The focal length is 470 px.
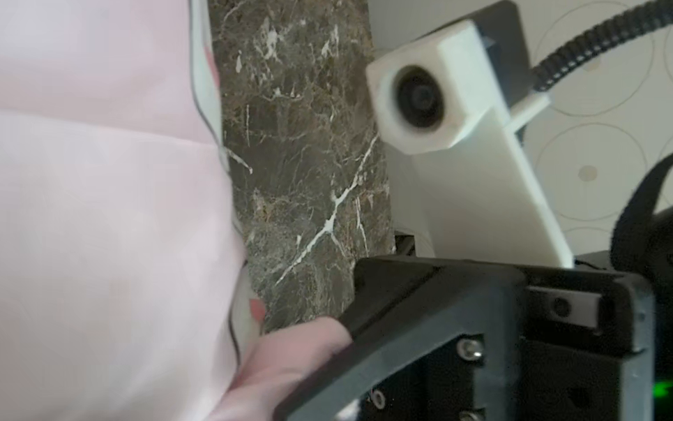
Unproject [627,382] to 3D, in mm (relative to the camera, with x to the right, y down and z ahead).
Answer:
(82, 47, 142)

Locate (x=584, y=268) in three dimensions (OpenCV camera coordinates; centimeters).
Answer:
(7.9, 1.8, 16.1)

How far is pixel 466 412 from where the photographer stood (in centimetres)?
14.9

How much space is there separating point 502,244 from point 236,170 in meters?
0.195

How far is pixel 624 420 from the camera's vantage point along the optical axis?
142 millimetres

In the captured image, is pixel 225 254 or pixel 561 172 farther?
pixel 561 172

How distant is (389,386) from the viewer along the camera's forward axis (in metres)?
0.169

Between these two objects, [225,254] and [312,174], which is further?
[312,174]

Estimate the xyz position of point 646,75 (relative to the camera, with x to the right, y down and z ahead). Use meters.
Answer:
(0.305, -0.124, 0.518)

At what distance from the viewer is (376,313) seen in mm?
153

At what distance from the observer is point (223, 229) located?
0.127 meters

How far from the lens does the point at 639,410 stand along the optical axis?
147 millimetres

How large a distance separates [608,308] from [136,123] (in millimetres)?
142

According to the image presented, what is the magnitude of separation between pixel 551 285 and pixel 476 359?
0.119ft

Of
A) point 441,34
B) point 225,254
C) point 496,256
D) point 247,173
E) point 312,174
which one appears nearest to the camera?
point 225,254

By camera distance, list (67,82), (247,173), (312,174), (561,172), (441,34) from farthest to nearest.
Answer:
(561,172)
(312,174)
(247,173)
(441,34)
(67,82)

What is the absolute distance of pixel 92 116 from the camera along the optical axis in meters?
0.079

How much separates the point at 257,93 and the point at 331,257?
16.9cm

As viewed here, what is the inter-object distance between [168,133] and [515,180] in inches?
4.50

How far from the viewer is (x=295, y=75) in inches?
15.50

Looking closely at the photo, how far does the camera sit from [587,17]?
1.751 ft

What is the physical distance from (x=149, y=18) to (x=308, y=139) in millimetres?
321

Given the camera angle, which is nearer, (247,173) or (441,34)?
(441,34)
